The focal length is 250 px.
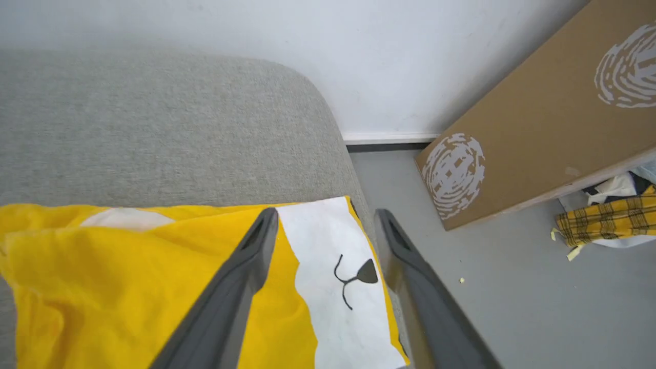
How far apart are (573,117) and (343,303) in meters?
0.522

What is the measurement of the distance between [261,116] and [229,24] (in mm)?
186

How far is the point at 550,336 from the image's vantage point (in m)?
0.632

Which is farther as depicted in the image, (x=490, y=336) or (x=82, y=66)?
(x=490, y=336)

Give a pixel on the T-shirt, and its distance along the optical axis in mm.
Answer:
[128, 287], 128 mm

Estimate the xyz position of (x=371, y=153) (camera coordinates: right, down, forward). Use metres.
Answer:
(0.133, -0.086, 0.740)

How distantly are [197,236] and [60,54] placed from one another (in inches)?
9.61

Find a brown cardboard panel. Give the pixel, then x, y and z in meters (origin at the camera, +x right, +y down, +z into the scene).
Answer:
[537,128], at (0.405, -0.103, 0.472)

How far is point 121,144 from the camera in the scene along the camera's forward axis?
0.194 metres

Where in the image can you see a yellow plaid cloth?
(604,221)

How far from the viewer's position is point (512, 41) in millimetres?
495

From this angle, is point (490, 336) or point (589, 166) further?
point (490, 336)

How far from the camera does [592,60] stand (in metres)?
0.384

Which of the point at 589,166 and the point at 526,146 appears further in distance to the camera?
the point at 526,146

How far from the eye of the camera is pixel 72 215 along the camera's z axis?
14.0 cm

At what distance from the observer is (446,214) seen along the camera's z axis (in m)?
0.684

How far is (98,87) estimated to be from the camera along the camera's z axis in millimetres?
214

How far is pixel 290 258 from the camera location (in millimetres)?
177

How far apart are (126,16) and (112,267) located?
33.5cm

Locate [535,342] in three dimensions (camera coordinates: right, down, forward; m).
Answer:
(0.532, 0.408, 0.615)
